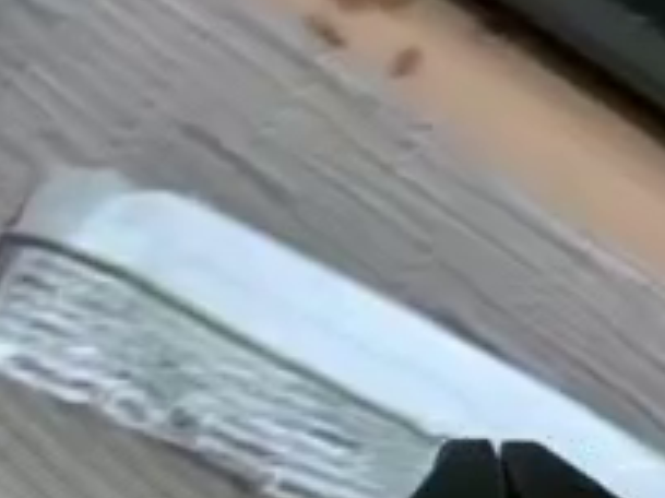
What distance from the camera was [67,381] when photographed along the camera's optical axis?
0.513 feet

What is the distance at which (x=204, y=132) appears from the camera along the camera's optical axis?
7.28 inches

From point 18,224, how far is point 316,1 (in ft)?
0.208

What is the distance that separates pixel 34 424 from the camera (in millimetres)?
177

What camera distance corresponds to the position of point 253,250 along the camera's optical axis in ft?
0.481

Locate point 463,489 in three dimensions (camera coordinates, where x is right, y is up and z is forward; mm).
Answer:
(11, -21, 90)

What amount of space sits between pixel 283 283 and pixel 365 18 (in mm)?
62

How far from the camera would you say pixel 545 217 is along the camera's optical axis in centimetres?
17.4

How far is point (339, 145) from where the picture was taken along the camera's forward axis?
181mm

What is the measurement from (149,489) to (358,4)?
8.9 centimetres

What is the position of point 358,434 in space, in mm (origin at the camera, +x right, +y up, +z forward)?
(4, -25, 142)

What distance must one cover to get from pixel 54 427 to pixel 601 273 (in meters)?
0.094

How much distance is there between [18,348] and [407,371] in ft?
0.193

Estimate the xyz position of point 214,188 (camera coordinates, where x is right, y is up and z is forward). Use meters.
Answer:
(-0.020, 0.010, 0.182)

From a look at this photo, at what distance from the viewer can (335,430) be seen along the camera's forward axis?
0.143 m

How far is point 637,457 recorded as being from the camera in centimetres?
13.7

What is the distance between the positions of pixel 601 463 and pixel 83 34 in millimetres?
118

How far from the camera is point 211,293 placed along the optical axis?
14.7cm
